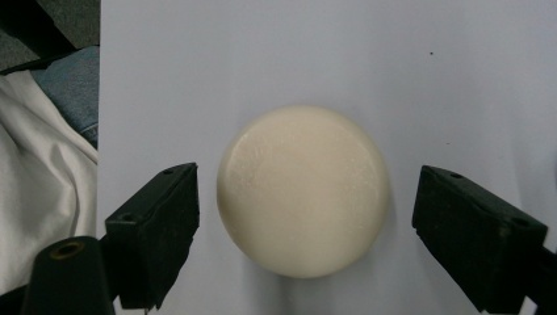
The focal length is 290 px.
width across the round cream soap near (302,190) (inches):
2.4
